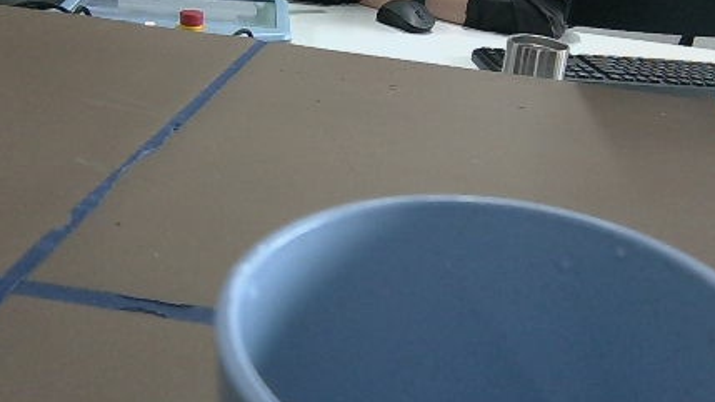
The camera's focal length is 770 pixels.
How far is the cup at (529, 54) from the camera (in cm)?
71.8
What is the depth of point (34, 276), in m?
0.311
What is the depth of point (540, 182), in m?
0.461
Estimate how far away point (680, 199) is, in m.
0.463
